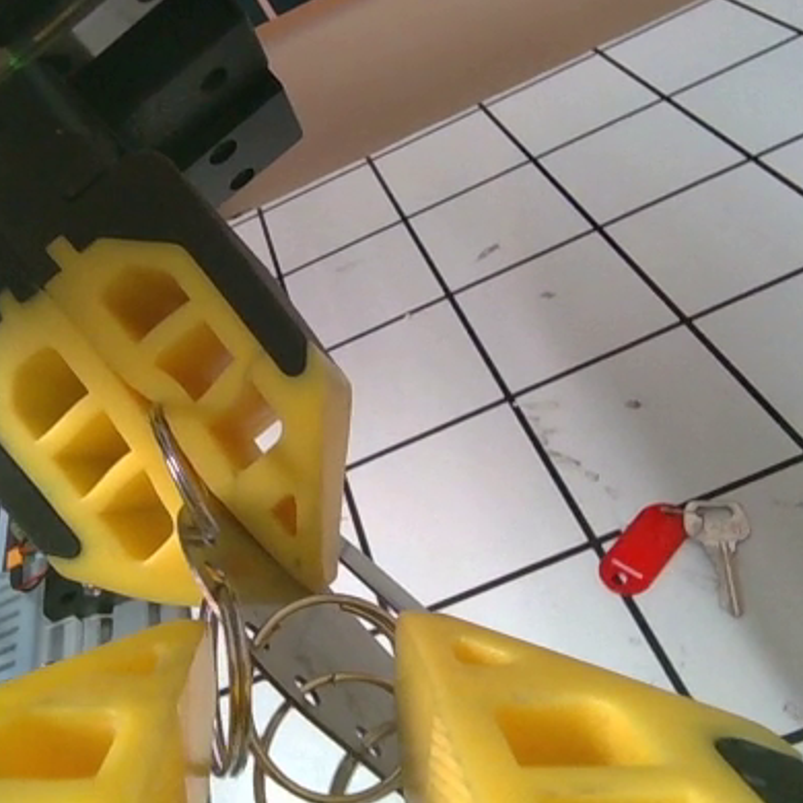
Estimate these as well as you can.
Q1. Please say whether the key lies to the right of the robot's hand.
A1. yes

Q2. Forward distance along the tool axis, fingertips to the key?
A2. 0.209 m

